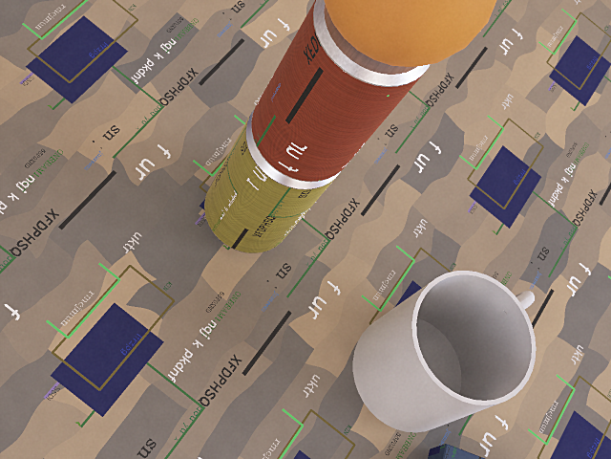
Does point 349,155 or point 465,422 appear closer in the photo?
point 349,155

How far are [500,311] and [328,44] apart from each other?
0.827 ft

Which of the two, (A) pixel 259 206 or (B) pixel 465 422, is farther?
(B) pixel 465 422

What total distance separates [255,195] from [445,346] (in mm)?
201

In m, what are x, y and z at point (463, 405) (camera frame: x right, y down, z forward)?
(0.098, 0.109, 0.555)

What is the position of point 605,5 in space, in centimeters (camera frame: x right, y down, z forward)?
(28.9, -21.6, 86.5)

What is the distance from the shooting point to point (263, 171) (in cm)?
53.9

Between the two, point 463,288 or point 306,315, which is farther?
point 306,315

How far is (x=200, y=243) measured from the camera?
63.8cm

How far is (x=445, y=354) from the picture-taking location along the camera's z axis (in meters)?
0.664

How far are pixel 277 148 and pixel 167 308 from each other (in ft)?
0.522

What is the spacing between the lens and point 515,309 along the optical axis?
589 mm

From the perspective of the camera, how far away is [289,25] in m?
0.734

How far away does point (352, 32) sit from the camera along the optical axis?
1.317 feet

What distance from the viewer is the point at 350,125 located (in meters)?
0.474

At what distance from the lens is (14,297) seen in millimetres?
581

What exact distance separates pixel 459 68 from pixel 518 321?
0.273m
